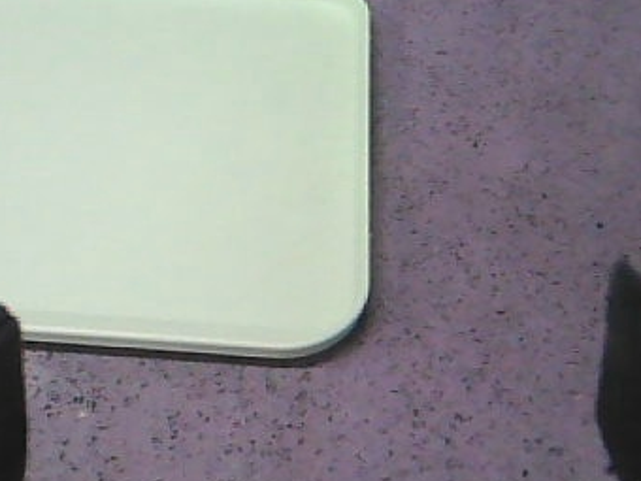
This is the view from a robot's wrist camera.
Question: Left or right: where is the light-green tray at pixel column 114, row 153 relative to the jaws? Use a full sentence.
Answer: From the hand's current position, the light-green tray at pixel column 114, row 153 is to the left.

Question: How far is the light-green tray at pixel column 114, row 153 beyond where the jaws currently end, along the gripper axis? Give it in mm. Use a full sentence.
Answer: The approach-axis offset between the TCP and the light-green tray at pixel column 114, row 153 is 299 mm.

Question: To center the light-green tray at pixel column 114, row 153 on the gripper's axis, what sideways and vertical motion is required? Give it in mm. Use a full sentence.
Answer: To line the gripper up with the light-green tray at pixel column 114, row 153 in its own frame, it should move 86 mm to the left and 101 mm down.

